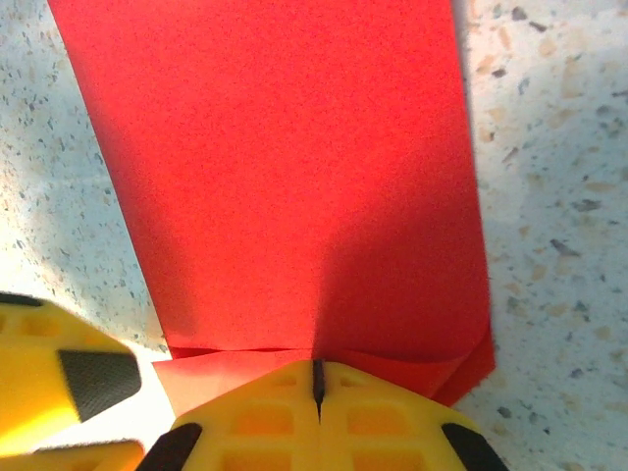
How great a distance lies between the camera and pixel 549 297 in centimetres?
6.4

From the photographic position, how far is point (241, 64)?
0.084m

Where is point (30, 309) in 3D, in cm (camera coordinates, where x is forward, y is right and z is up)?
(11.6, -8.7, -2.1)

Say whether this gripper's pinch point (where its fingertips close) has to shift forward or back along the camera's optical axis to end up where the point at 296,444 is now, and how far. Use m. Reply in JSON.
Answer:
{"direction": "back", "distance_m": 0.035}

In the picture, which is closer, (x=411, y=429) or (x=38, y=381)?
(x=411, y=429)

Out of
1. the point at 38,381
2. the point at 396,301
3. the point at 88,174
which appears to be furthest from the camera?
the point at 88,174

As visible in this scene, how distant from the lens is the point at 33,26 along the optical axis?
12.3 centimetres

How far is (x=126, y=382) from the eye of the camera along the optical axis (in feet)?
0.393

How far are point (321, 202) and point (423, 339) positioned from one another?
3.5 centimetres

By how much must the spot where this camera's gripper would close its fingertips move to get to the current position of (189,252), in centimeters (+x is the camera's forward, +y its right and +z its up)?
(1.6, -3.7, 3.1)

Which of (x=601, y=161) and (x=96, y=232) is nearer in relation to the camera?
(x=601, y=161)

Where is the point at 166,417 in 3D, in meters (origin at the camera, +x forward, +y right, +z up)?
(0.139, -0.054, -0.065)

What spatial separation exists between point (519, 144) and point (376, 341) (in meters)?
0.048

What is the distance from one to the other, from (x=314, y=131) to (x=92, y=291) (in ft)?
0.380

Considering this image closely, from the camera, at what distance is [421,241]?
72 millimetres

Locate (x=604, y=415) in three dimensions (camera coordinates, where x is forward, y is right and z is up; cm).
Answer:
(6.3, 4.8, -2.9)

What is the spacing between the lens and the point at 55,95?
0.127 metres

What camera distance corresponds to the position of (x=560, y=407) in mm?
67

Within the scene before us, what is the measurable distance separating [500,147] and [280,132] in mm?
44

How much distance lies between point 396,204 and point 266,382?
0.044m

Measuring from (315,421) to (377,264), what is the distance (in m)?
0.032

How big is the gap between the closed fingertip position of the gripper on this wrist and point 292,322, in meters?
0.016

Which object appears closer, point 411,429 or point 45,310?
point 411,429

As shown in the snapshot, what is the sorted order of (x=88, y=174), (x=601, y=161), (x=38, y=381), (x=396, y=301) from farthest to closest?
(x=88, y=174)
(x=38, y=381)
(x=396, y=301)
(x=601, y=161)

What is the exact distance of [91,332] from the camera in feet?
0.386

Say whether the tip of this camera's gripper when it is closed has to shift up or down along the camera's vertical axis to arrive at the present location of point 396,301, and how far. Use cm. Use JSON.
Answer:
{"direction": "up", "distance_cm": 2.2}

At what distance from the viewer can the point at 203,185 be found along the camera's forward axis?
3.93 inches
